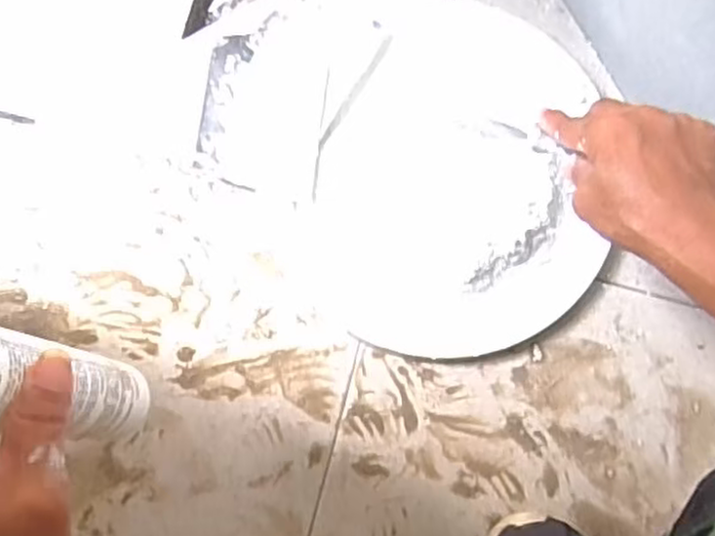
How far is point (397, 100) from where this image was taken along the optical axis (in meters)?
0.606

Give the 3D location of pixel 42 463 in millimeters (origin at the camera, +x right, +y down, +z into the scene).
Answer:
(-132, 82, 302)

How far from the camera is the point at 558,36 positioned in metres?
0.647

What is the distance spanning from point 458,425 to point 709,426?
0.218 meters

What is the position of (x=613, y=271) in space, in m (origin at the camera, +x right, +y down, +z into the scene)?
(0.223, 0.003, 0.616)

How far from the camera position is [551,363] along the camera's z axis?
60.2 cm

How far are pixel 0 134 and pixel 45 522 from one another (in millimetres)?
474

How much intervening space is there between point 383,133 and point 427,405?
232 millimetres

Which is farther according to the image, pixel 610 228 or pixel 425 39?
pixel 425 39

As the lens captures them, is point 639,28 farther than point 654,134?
Yes

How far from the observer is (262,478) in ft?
1.911

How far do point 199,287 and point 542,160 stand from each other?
0.301 meters

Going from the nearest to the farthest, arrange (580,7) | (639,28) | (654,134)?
(654,134), (639,28), (580,7)

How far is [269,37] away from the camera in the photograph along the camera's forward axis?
60.8cm

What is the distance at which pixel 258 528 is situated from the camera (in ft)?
1.888

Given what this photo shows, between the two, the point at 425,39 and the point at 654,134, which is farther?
the point at 425,39

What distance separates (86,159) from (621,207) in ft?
1.483

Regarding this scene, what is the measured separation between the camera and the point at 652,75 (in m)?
0.585

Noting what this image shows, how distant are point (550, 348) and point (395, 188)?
0.620ft

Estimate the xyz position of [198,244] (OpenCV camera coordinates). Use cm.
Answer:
(-13.4, -2.0, 60.4)

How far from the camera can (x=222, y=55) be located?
60.8 cm

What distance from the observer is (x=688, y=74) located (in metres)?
0.540

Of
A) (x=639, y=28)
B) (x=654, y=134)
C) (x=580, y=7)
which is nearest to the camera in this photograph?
(x=654, y=134)
